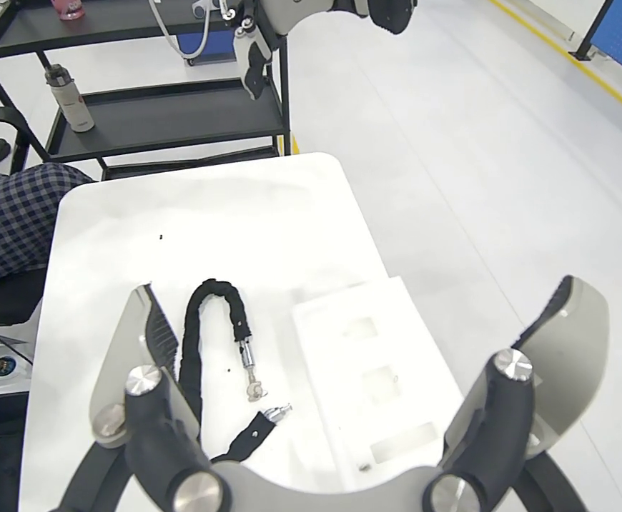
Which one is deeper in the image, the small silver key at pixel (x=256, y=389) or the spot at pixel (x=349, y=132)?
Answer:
Looks like the spot at pixel (x=349, y=132).
